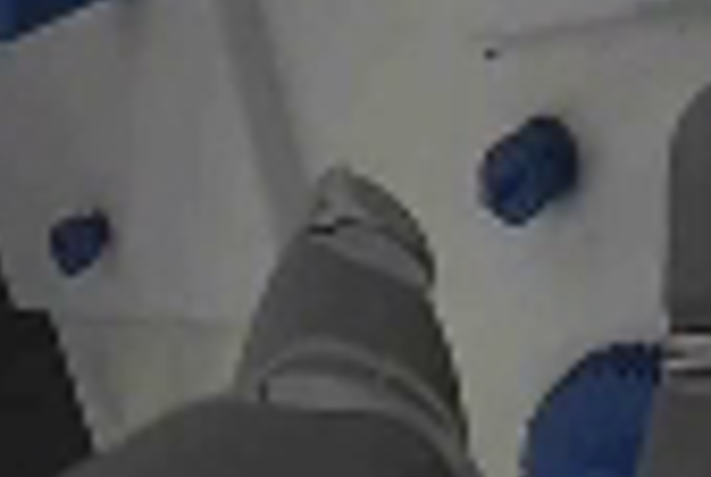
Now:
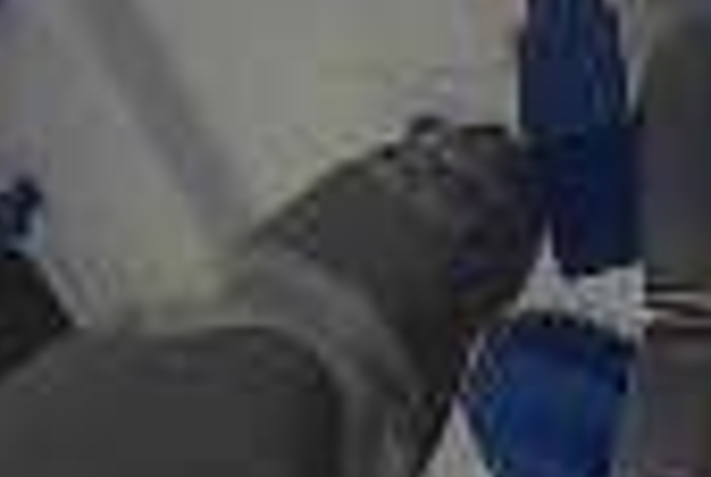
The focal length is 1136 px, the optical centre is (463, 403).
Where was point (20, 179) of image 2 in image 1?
[95, 208]
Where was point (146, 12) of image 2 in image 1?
[276, 24]
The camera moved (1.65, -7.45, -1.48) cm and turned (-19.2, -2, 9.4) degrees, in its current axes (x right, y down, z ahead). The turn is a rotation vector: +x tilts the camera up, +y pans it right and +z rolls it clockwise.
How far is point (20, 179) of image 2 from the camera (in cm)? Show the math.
In image 1: (95, 208)
Lens distortion: too large to triangulate
Estimated depth ≈ 29.4 cm
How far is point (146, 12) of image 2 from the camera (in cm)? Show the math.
In image 1: (276, 24)
Lens distortion: too large to triangulate
Estimated depth ≈ 23.5 cm
